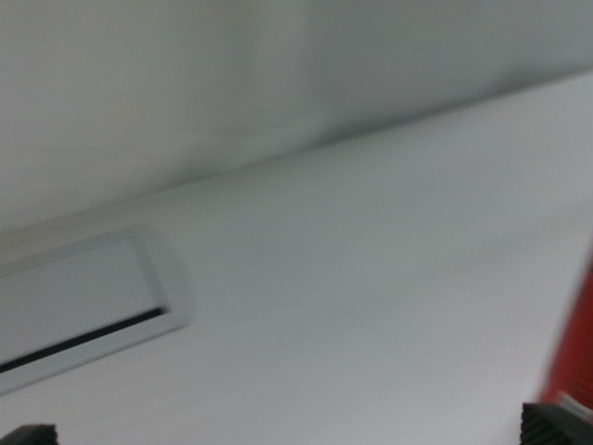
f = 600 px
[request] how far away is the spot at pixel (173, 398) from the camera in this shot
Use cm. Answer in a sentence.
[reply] It's 36.5cm away.
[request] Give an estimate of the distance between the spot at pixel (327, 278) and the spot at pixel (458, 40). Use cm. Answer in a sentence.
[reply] That's roughly 28.7cm.
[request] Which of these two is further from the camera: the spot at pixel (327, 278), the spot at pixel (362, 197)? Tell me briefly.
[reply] The spot at pixel (362, 197), by depth.
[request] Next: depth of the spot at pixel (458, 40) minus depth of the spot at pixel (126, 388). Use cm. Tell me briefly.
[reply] Something like 20.1cm.
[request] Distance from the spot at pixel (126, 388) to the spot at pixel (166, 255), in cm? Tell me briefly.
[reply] Roughly 11.5cm in a straight line.
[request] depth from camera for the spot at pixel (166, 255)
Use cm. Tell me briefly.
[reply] Maybe 45.9cm.
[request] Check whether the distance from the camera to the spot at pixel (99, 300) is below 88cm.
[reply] yep
